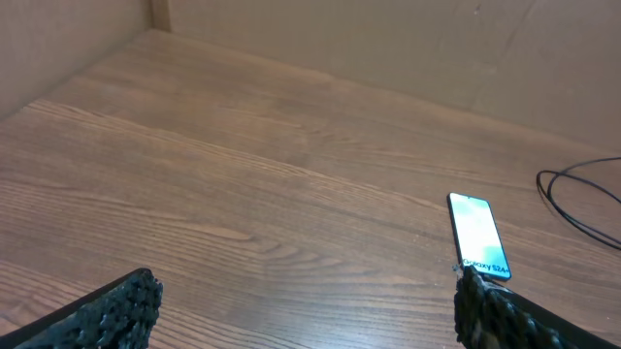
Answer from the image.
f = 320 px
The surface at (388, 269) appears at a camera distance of 449mm.
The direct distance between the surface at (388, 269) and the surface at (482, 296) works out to 383mm.
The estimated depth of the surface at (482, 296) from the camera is 85mm.
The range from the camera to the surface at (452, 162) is 656mm.
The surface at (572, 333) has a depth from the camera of 61mm.
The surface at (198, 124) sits 599mm from the camera.
